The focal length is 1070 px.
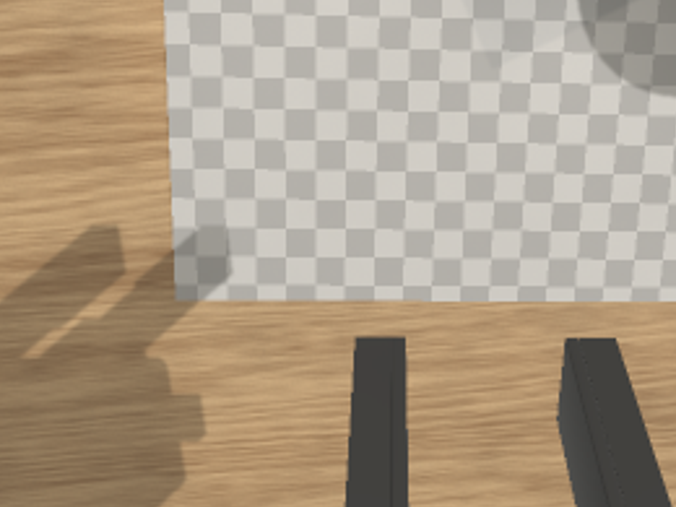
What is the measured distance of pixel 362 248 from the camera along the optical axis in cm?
35.1

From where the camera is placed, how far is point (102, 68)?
336mm

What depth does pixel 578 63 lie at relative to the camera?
334 mm

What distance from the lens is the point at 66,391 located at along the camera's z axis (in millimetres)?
366

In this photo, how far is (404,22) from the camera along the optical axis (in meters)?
0.331

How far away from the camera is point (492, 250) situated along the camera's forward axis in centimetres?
35.1

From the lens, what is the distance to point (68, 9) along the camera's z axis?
13.02 inches
